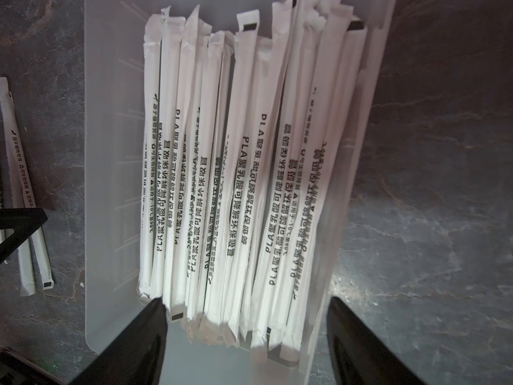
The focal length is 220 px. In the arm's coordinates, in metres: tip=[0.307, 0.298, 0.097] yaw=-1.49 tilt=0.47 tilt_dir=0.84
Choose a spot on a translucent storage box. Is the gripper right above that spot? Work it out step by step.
Translucent storage box: pixel (197, 363)
Where the gripper would land: (276, 249)
Error right in the picture ~ -0.076 m
Error up in the picture ~ -0.122 m
Picture right, in the arm's axes = (cos(yaw), sin(yaw)) = (cos(-1.49), sin(-1.49)) = (0.081, -0.997)
Picture up, in the arm's axes = (-sin(yaw), cos(yaw)) = (0.997, 0.081)
Move = error right * picture right + error up * picture up = -0.076 * (0.081, -0.997) + (-0.122) * (0.997, 0.081) = (-0.128, 0.066) m
Target = tip + move = (0.307, 0.298) + (-0.128, 0.066) = (0.179, 0.364) m
Distance to move = sqrt((-0.128)**2 + 0.066**2) = 0.144 m
Lined up (within 0.02 m)? 0.144 >= 0.02, so no
